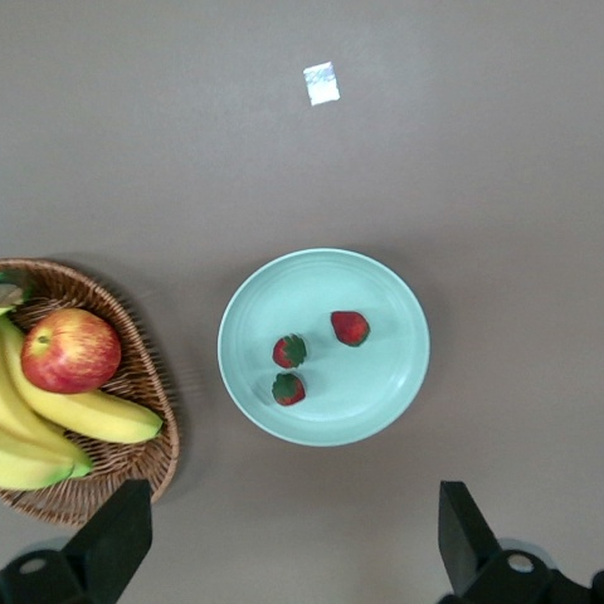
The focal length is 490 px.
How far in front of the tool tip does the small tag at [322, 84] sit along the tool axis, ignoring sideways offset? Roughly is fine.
271 millimetres
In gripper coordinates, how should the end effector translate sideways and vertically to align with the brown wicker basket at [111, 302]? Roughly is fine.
left by 179 millimetres / up by 43 millimetres
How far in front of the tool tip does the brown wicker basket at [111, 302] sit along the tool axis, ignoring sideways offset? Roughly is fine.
266 millimetres
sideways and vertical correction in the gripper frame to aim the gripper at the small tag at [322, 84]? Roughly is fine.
right by 6 millimetres / up by 229 millimetres
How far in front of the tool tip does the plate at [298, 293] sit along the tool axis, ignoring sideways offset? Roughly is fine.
301 millimetres
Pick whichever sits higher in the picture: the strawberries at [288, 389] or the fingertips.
the strawberries at [288, 389]
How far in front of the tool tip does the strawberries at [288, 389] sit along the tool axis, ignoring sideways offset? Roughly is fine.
295 millimetres
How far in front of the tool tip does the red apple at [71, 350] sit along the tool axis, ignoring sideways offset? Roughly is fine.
236 millimetres
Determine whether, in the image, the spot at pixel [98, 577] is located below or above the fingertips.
below
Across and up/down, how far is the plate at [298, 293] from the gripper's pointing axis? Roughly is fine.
left by 17 millimetres / up by 49 millimetres
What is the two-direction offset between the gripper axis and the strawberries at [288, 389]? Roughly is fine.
left by 27 millimetres / down by 41 millimetres
